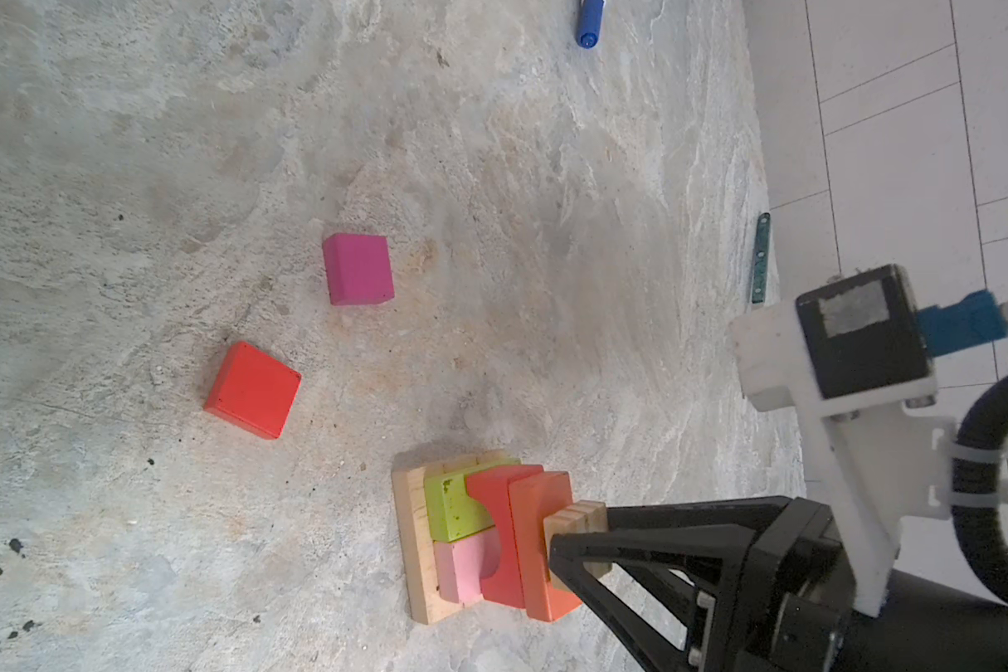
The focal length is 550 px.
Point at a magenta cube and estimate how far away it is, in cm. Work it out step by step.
Location: (353, 251)
Edges: (354, 234), (363, 304)
Size in the image = √((363 − 354)² + (304 − 234)²) = 71 px
True size ≈ 3.3 cm
Depth = focal length × true size / size in the image = 550 × 3.3 / 71 = 25.6 cm
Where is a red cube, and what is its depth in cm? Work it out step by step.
Location: (258, 383)
Edges: (218, 373), (291, 407)
Size in the image = √((291 − 218)² + (407 − 373)²) = 81 px
True size ≈ 3.3 cm
Depth = focal length × true size / size in the image = 550 × 3.3 / 81 = 22.4 cm
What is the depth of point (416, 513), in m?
0.285
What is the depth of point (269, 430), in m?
0.238
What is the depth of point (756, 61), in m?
0.706
